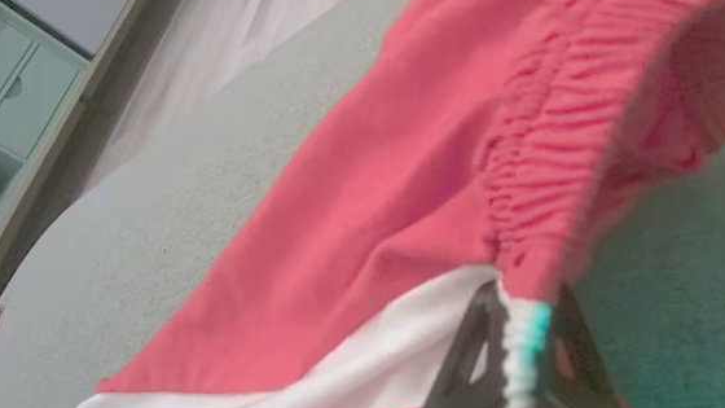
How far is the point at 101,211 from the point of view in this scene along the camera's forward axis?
0.519 m

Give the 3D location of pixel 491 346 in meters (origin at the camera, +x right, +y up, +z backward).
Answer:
(0.017, -0.019, -0.083)

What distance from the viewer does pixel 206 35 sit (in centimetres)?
228.4

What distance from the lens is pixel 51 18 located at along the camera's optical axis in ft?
7.923

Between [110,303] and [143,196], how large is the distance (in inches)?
3.65

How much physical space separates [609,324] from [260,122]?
0.849 feet

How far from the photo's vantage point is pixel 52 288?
1.639ft

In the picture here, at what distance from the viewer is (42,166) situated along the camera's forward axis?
2235 mm

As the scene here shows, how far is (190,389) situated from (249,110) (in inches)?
8.09

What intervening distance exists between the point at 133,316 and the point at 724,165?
0.952ft

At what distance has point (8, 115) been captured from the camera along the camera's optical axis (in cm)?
222.8

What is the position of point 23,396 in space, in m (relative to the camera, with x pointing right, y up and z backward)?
(-0.191, -0.112, -0.409)

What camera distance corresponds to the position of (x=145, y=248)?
0.387m

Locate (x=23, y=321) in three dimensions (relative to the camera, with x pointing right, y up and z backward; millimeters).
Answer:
(-234, -85, -506)

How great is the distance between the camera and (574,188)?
0.271 feet

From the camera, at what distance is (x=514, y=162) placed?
0.091m
